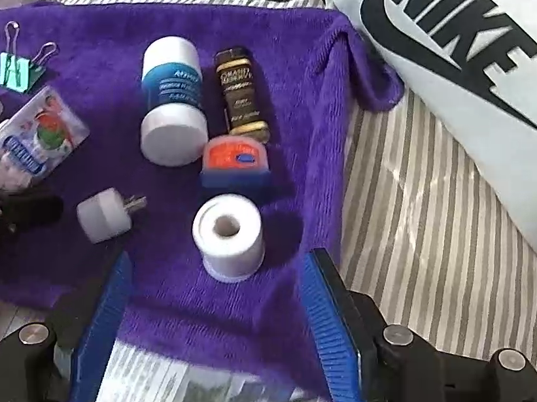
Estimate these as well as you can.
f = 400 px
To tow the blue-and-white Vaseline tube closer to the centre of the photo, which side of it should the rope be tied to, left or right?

Right.

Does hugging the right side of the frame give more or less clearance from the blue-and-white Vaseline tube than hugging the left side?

More.

